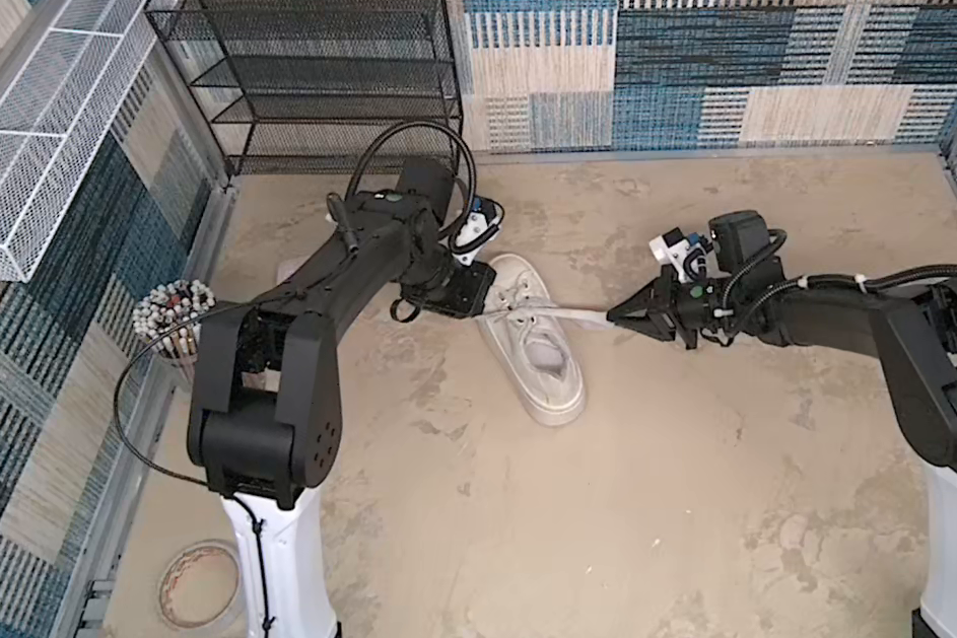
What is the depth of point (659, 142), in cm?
125.8
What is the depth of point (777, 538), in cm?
85.6
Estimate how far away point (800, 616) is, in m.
0.808
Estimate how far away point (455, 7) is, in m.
1.059
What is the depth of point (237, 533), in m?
0.577
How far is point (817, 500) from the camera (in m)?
0.882
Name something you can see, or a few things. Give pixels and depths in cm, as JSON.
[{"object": "black mesh shelf rack", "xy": [301, 61], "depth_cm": 111.9}, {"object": "white wire mesh tray", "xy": [24, 166], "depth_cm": 75.0}, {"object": "clear tape roll", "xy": [201, 577], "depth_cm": 83.1}]
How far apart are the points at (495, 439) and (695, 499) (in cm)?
24.7
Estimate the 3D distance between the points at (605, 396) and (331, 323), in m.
0.494
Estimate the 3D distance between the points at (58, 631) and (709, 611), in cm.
71.5
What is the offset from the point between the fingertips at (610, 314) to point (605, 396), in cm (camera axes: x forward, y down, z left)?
-0.1, 10.2, 0.6
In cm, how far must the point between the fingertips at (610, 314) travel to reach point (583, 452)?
17.1
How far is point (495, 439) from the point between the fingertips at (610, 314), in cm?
20.8
